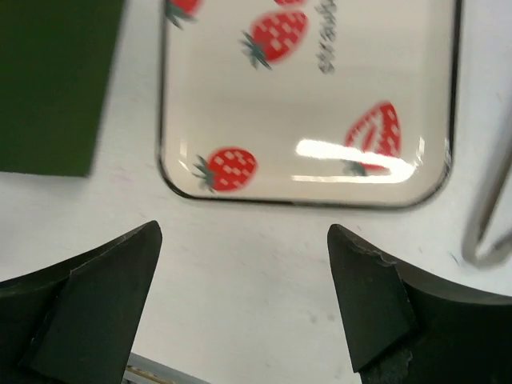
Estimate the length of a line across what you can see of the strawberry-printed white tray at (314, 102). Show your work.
True size ≈ 28.0 cm
Opposite edges: (162, 94), (454, 104)
Size in pixels = sqrt((454 - 162)^2 + (104 - 94)^2) = 292 px
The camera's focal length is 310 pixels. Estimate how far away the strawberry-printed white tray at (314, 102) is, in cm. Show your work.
Depth = focal length * true size / size in pixels = 310 * 28.0 / 292 = 29.7 cm
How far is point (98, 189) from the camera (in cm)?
36.4
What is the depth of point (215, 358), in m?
0.33
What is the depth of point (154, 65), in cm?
34.3
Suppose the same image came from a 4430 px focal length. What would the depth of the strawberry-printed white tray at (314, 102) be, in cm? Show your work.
Depth = focal length * true size / size in pixels = 4430 * 28.0 / 292 = 424.8 cm
